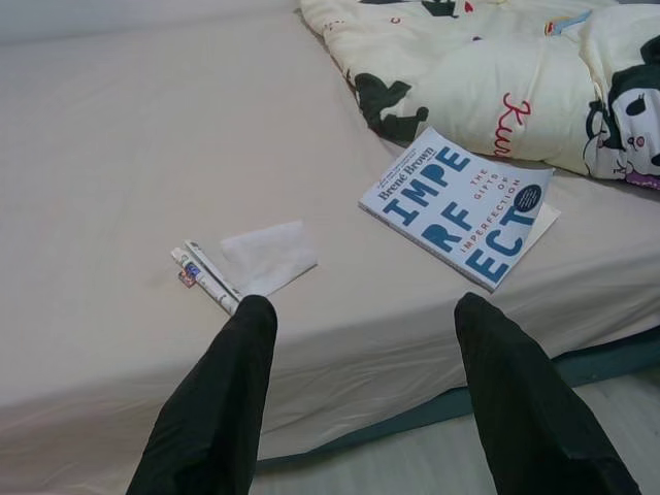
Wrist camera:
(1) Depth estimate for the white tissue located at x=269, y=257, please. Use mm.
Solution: 474 millimeters
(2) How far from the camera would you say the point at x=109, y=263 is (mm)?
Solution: 493 millimeters
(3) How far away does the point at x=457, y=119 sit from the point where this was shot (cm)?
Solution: 53.6 centimeters
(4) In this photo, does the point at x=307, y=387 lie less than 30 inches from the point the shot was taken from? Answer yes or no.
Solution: Yes
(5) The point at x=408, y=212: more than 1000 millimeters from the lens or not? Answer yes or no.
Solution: No
